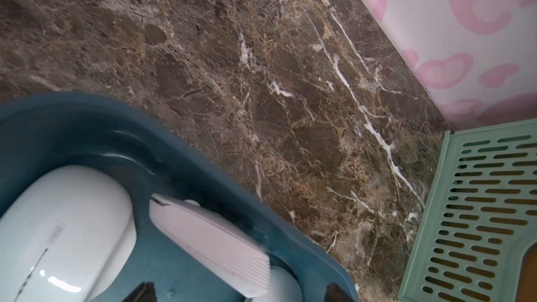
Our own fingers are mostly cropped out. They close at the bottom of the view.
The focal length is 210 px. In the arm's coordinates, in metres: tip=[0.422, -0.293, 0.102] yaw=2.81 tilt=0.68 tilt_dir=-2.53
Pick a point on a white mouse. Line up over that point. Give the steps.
White mouse: at (53, 253)
Where the gripper would land: (217, 273)
Gap right in the image ≈ -0.083 m
Gap up in the image ≈ 0.014 m
Image right, in the arm's axes = (cos(yaw), sin(yaw)) = (cos(2.81), sin(2.81)) = (-0.946, 0.326)
Image up, in the arm's axes = (-sin(yaw), cos(yaw)) = (-0.326, -0.946)
Move = gap right × image right + gap up × image up = -0.083 × (-0.946, 0.326) + 0.014 × (-0.326, -0.946) = (0.074, -0.040) m
New position = tip + move = (0.422, -0.293) + (0.074, -0.040) = (0.496, -0.333) m
Length of the move = √(0.074² + (-0.040)²) = 0.084 m
Lined up already (within 0.02 m)? 0.084 ≥ 0.02, so no
